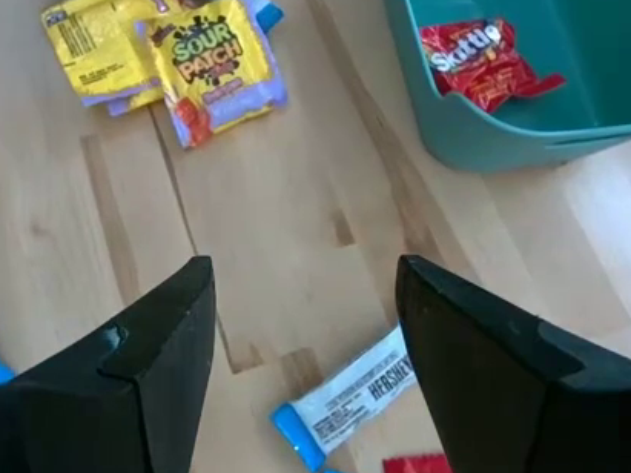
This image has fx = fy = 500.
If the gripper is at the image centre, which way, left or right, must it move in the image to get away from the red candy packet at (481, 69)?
Left.
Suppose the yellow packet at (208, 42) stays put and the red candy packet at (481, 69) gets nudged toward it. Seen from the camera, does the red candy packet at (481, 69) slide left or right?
Left.
